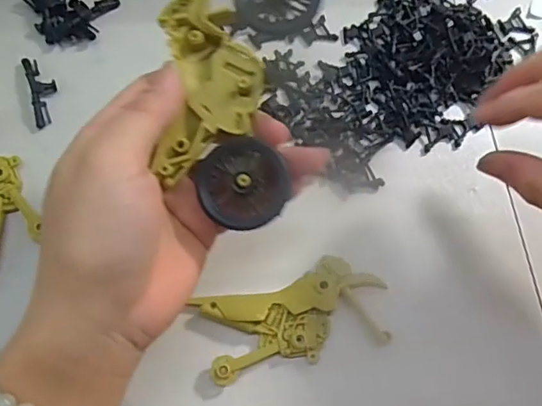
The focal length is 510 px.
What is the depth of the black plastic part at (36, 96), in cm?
31.0
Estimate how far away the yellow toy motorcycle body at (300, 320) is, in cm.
26.6
